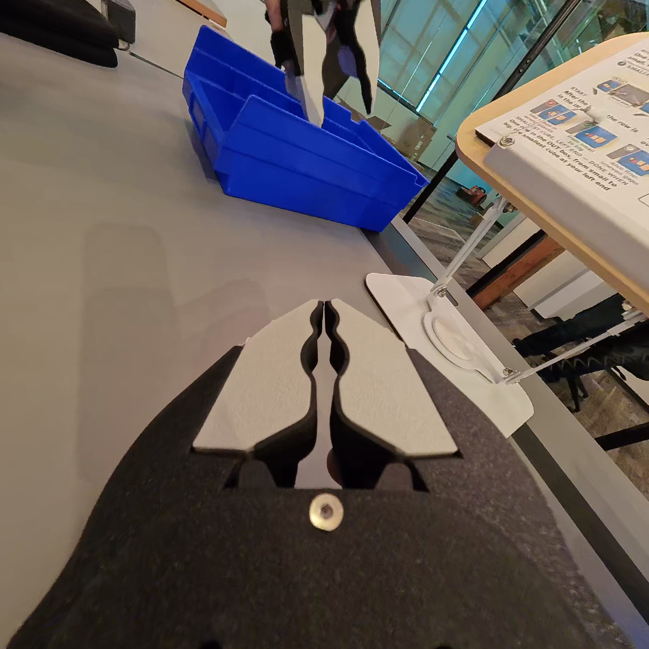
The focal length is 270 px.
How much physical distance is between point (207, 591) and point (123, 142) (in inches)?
14.85

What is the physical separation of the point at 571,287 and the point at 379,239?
3.674 meters

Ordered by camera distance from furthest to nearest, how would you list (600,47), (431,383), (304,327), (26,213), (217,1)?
1. (217,1)
2. (600,47)
3. (26,213)
4. (304,327)
5. (431,383)

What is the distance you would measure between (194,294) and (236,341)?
0.049 m

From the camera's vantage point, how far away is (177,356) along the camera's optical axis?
0.166 metres

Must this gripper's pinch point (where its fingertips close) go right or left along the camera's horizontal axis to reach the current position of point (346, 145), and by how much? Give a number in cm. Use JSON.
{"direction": "right", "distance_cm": 2.3}

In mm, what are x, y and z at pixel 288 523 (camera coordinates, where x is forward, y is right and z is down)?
(48, -6, 35)

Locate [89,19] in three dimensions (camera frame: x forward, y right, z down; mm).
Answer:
(336, -291, -377)

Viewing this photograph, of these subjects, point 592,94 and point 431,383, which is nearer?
point 431,383

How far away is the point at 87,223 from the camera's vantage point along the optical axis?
195 millimetres

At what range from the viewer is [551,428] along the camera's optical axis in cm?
32.9

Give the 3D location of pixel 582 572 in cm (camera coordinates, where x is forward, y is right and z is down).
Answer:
(21.2, 20.0, 19.3)

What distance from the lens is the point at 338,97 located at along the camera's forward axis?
13.795 feet

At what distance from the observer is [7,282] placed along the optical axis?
147 millimetres

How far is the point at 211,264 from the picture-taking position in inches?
9.00

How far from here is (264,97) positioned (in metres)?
0.406

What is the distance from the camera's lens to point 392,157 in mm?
447

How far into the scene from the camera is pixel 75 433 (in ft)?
0.401

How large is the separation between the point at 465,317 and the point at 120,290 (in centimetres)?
42.1

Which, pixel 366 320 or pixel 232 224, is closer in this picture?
pixel 366 320

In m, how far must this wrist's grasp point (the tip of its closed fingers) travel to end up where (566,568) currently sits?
0.117

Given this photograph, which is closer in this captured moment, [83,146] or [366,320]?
[366,320]

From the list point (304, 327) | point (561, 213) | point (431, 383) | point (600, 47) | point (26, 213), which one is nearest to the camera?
point (431, 383)

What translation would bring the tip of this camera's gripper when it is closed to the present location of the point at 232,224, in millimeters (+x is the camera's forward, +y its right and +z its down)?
(136, -95, -92)

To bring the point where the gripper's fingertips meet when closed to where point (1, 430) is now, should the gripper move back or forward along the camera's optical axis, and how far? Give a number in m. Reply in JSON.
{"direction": "back", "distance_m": 0.031}

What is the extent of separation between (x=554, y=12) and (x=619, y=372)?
4.863 m

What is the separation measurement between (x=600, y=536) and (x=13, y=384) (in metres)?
0.443
